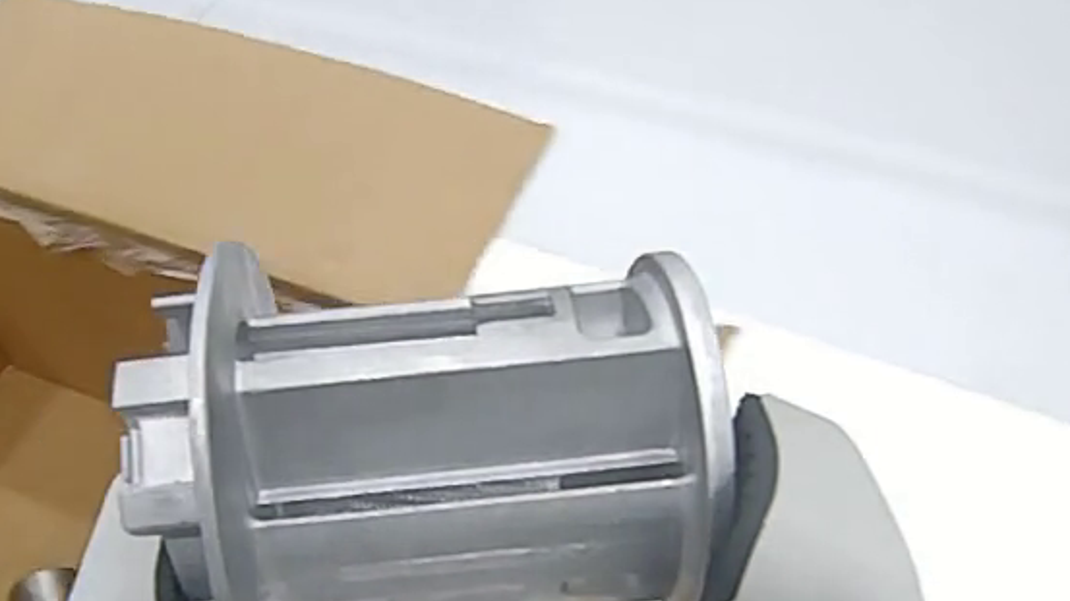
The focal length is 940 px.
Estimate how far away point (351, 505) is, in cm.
10.4
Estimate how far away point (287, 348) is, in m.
0.110
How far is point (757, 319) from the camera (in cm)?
135.3
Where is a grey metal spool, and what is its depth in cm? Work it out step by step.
Position in the image: (451, 464)
Edges: (120, 479), (732, 479)
Size in the image = 732 - 120 = 612 px
Real size ≈ 6.6 cm
Distance from the camera = focal length × real size / size in the image = 940 × 6.6 / 612 = 10.1 cm
